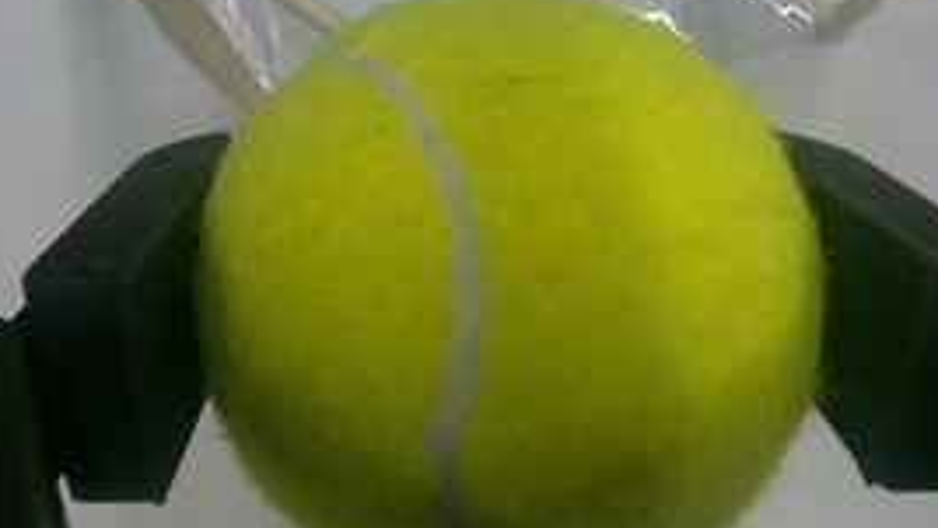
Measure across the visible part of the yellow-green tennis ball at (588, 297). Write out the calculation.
Actual size ≈ 6.5 cm
Opposite edges: (201, 297), (820, 297)
Size in pixels = 820 - 201 = 619 px
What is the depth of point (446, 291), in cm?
6.7
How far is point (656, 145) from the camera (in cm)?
7.2
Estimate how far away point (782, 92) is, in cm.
31.5
